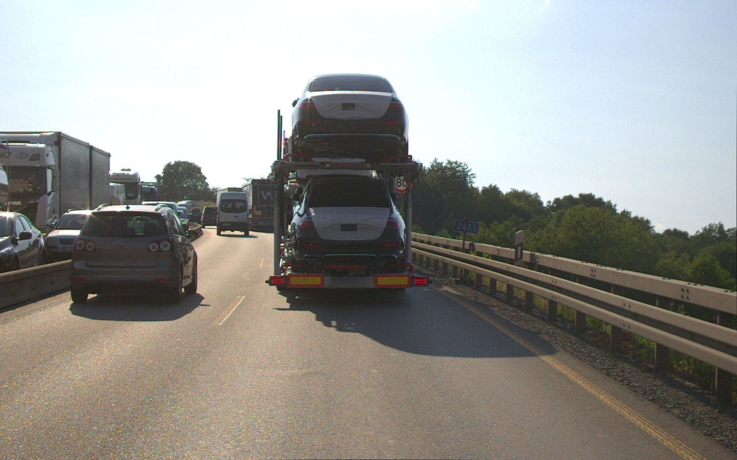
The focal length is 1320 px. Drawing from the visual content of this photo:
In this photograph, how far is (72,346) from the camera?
564 inches

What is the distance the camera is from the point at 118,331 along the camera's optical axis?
1624cm

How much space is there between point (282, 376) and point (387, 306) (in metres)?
8.82

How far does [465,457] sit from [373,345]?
6980 millimetres

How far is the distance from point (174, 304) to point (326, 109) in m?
3.82

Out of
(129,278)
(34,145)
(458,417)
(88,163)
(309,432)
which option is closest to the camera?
(309,432)

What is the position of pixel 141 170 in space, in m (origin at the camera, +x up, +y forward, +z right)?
(3.28, 78.18, -13.38)

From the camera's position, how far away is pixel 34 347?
1420cm

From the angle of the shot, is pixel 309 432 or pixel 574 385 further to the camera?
pixel 574 385

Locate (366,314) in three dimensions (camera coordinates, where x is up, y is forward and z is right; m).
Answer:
(-1.32, 19.50, 0.01)

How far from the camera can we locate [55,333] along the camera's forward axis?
51.8 ft

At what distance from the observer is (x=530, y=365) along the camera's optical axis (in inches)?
515

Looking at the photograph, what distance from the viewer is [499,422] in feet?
31.3

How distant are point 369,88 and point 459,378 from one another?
30.0 feet

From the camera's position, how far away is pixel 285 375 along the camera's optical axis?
12214mm

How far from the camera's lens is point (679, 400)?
1078cm

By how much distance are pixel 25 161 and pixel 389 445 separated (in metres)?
35.1

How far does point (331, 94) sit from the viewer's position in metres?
20.3

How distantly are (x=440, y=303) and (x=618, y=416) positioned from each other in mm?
11597

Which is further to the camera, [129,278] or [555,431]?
[129,278]

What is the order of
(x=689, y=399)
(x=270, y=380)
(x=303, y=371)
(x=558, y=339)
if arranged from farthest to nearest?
(x=558, y=339) > (x=303, y=371) > (x=270, y=380) > (x=689, y=399)

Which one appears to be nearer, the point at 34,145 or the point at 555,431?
the point at 555,431

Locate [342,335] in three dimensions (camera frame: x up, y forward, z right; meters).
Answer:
(-1.35, 16.08, -0.29)
